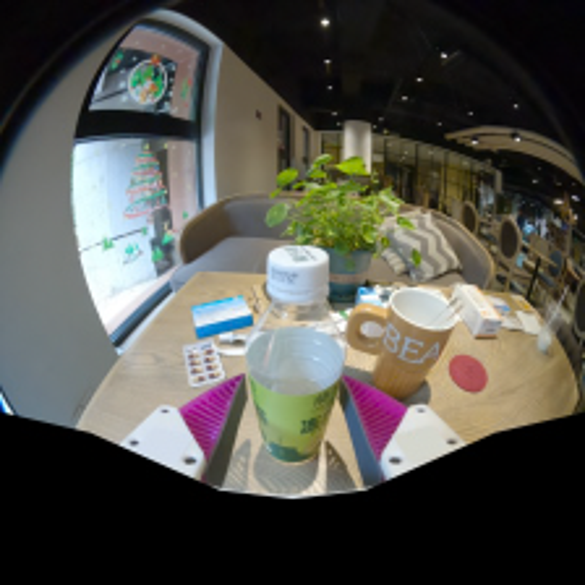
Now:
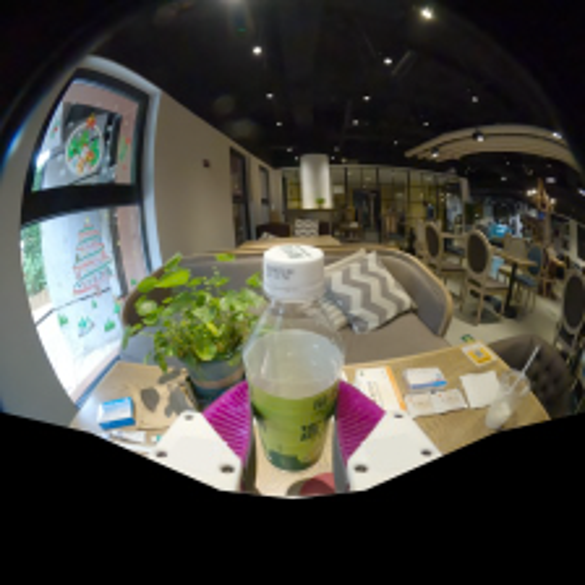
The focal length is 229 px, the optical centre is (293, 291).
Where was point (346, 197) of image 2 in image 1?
[384, 166]
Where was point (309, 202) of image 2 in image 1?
[349, 165]
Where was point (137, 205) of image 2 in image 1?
[194, 141]
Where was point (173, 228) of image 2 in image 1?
[228, 168]
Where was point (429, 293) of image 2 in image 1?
[475, 257]
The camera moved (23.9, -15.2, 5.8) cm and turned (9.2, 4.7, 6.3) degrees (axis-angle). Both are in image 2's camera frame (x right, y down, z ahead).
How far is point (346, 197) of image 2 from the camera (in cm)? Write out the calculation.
In image 1: (384, 166)
Lens distortion: too large to triangulate
Depth ~ 534.0 cm
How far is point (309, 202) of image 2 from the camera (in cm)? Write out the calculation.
In image 1: (349, 165)
Lens distortion: too large to triangulate
Depth ~ 480.5 cm
